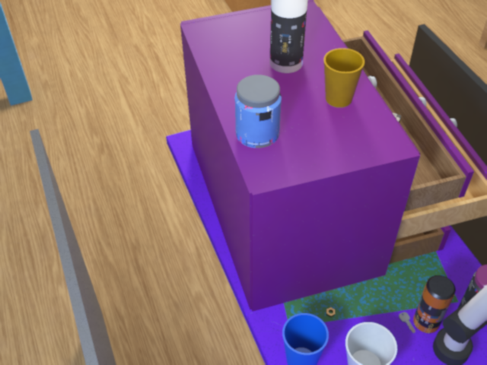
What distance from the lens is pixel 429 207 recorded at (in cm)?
131.4

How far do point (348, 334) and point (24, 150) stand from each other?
1.848 metres

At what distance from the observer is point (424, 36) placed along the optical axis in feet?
5.480

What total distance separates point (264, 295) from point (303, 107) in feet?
1.243

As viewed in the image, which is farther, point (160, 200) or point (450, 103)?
point (160, 200)

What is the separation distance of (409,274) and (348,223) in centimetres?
27.4

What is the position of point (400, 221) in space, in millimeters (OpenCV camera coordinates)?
(298, 74, 1186)

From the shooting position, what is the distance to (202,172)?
1.504m

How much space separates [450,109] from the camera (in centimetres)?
165.7

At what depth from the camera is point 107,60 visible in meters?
2.975

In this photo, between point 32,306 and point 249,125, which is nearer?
point 249,125

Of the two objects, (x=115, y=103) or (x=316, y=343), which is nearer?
(x=316, y=343)

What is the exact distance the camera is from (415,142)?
131.8 cm

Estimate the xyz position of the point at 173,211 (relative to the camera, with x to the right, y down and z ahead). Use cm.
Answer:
(-26.5, 10.7, 235.7)

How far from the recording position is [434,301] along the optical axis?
1146 mm

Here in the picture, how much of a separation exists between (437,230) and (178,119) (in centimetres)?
159.2

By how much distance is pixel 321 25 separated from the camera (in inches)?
51.42
